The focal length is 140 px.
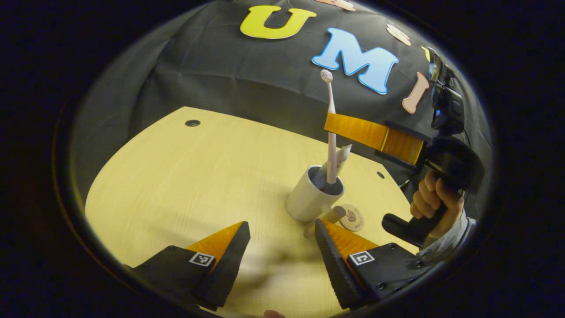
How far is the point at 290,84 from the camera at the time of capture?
591 millimetres

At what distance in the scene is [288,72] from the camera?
54.9cm

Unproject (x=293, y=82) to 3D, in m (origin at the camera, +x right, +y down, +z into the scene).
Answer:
(0.055, -0.432, 0.584)

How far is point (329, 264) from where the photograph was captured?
0.078 metres

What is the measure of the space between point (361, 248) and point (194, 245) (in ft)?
0.441

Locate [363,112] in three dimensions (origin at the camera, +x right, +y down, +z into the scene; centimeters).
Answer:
(43.3, -30.0, 62.7)

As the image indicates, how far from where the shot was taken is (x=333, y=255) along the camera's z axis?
0.077 meters

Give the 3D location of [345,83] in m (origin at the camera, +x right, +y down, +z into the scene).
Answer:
(0.315, -0.441, 0.548)

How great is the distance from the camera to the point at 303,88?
59.8 centimetres

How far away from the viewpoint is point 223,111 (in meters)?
0.719

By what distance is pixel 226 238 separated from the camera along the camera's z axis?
0.335 ft

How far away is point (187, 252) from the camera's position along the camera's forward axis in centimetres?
6.3

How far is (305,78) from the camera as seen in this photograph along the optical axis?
560 mm

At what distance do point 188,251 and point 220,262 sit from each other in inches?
1.02
